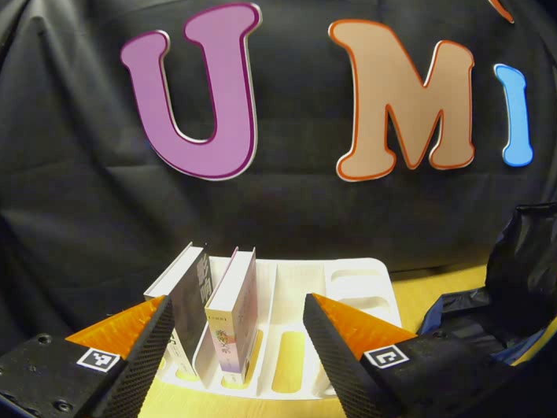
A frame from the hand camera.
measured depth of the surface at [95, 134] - 38.0cm
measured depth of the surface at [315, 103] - 35.8cm
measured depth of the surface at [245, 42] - 22.8cm
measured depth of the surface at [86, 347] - 6.3cm
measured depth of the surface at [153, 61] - 31.5cm
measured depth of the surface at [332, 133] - 38.0cm
